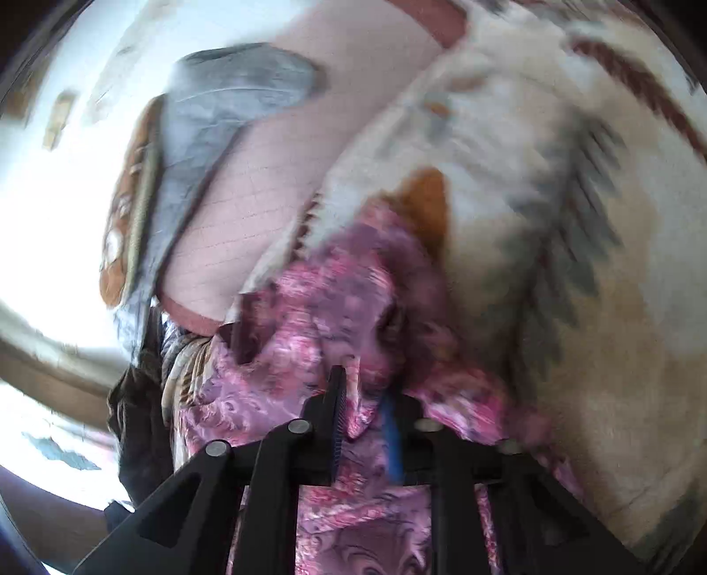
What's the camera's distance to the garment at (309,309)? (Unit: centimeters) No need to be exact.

18

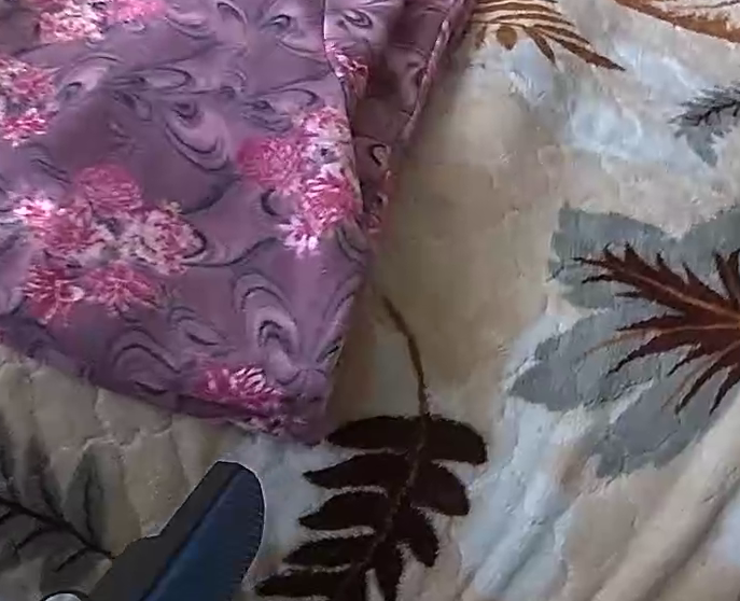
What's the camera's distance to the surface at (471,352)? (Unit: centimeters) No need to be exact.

19

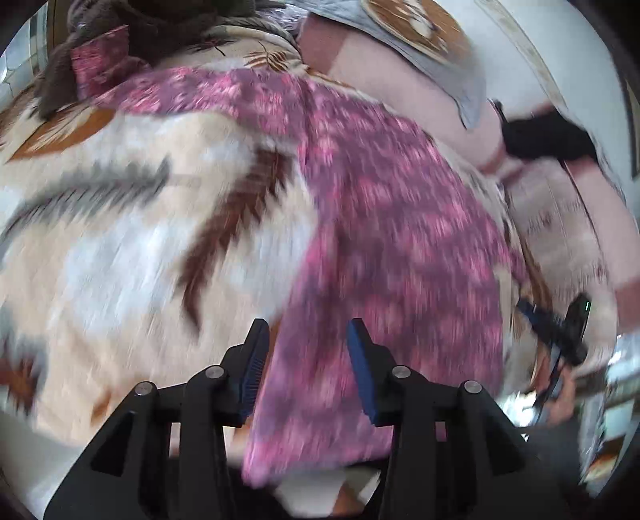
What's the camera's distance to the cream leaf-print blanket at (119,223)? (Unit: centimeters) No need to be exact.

17

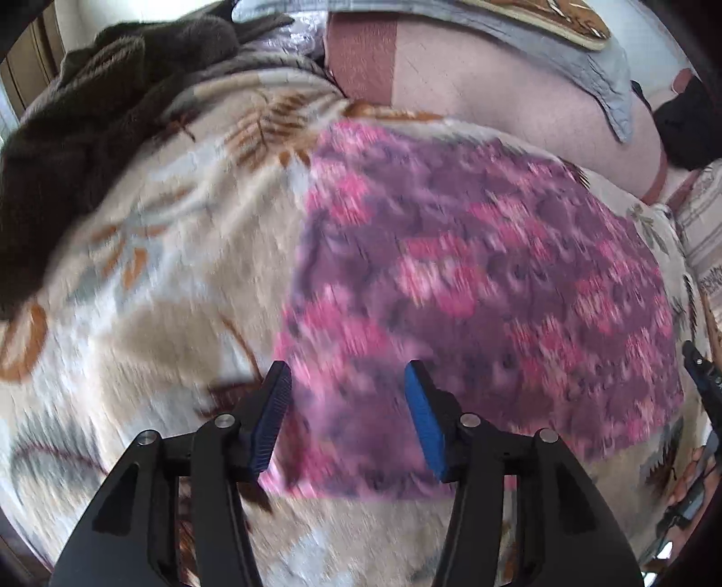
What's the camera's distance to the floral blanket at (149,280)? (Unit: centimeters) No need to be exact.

15

